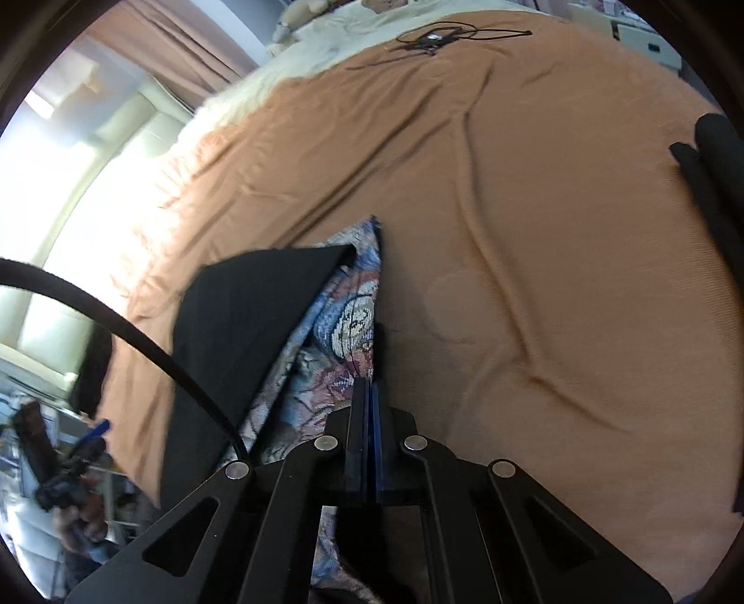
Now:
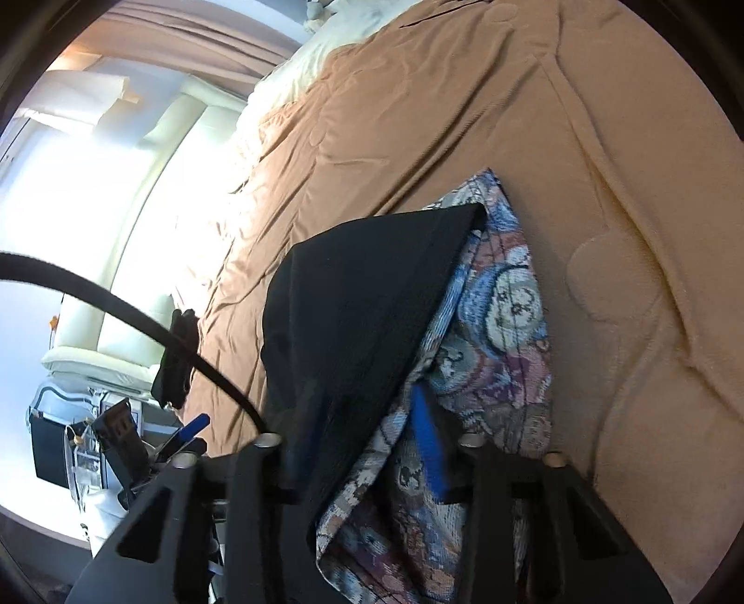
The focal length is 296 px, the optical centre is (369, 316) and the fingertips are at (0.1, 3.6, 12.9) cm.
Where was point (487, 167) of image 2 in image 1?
[372, 213]
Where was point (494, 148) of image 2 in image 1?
[385, 196]
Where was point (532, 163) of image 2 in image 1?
[418, 209]
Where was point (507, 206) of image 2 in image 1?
[375, 250]
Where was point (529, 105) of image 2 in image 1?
[427, 158]
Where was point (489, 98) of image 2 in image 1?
[394, 150]
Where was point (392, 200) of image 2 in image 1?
[293, 234]
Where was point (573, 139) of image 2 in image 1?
[453, 191]
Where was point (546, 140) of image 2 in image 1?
[434, 190]
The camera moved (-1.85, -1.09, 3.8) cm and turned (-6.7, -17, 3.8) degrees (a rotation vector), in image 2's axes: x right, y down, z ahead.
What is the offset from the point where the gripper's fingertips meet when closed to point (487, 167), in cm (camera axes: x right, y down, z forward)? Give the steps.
Same point in image 1: (372, 213)
Lens distortion: too large to triangulate
Estimated depth ≈ 19.0 cm
Right of the camera ≈ 8.9 cm
Down from the camera ≈ -11.3 cm
Offset = (right, down, depth) - fingertips = (8.9, -11.3, 19.0) - (0.1, 3.6, 12.9) = (8.8, -14.9, 6.1) cm
If I closed now, would that point be between the fingertips? no
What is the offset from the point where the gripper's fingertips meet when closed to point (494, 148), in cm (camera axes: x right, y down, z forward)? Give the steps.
Same point in image 1: (385, 196)
Lens distortion: too large to triangulate
Estimated depth ≈ 18.8 cm
Right of the camera ≈ 9.8 cm
Down from the camera ≈ -13.1 cm
Offset = (right, down, depth) - fingertips = (9.8, -13.1, 18.8) - (0.1, 3.6, 12.9) = (9.7, -16.7, 5.9) cm
If I closed now, would that point be between the fingertips? no
